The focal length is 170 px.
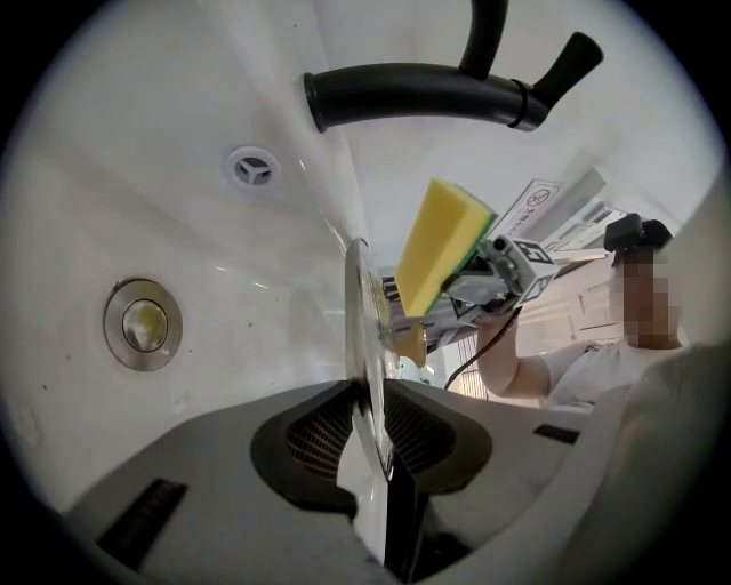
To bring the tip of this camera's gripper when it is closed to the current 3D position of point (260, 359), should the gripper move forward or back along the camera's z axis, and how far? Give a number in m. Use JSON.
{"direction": "forward", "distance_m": 0.067}

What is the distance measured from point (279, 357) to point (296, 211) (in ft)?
0.596

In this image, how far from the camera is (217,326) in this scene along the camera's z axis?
0.131 metres

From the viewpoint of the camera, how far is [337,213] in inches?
5.54

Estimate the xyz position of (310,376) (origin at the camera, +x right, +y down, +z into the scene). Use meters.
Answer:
(-0.091, 0.136, 0.257)

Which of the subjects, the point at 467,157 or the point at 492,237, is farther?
the point at 492,237

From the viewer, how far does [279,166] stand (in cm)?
7.5

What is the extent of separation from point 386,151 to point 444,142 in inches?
3.44

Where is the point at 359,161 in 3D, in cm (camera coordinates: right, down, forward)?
(-1.0, -18.8, 21.0)

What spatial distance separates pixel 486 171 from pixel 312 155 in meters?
0.315

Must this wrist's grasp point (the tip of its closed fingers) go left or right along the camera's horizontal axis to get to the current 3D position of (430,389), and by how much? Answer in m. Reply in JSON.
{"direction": "right", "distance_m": 0.027}

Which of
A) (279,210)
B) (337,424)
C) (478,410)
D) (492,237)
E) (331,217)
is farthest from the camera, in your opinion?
(492,237)

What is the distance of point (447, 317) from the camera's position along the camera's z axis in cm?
86.9

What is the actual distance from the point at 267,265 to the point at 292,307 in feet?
0.283

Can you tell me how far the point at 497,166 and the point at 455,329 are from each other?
81.9 cm

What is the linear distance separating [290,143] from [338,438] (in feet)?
0.551

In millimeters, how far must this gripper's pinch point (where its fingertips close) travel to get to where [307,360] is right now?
188

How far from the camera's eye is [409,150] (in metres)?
0.200

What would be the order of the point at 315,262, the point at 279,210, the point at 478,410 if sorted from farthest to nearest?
the point at 315,262 → the point at 279,210 → the point at 478,410

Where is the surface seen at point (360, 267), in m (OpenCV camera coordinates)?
(-0.004, -0.018, 0.117)

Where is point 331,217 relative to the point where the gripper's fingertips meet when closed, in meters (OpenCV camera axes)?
(-0.037, -0.117, 0.027)

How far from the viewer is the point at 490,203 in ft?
1.029

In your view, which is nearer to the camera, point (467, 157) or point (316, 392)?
point (316, 392)

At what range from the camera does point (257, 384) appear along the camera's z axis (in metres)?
0.164

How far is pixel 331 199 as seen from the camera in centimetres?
12.9

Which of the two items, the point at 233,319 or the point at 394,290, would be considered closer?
the point at 233,319

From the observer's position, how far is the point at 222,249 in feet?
0.408
